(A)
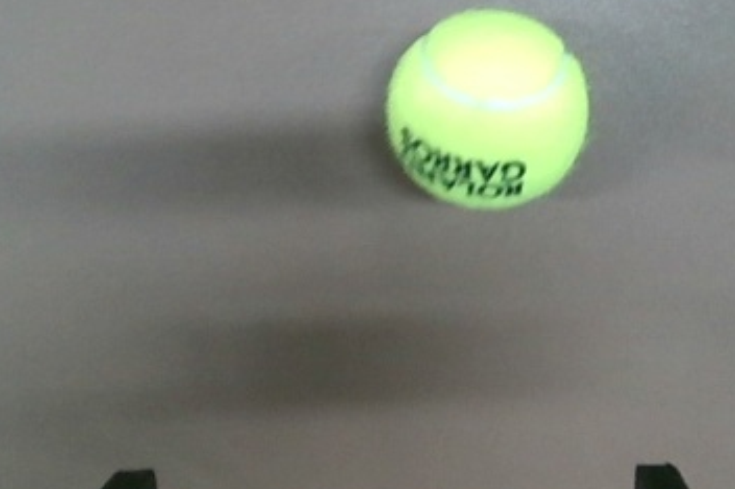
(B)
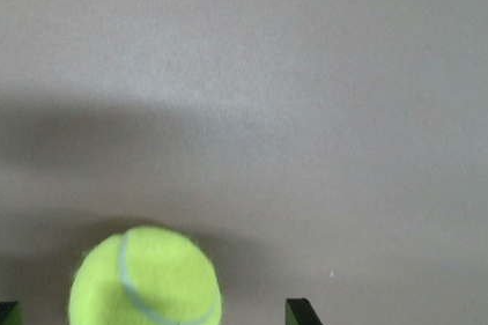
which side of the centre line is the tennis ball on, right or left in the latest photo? Left.
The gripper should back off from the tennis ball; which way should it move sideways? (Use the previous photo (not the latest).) Left.
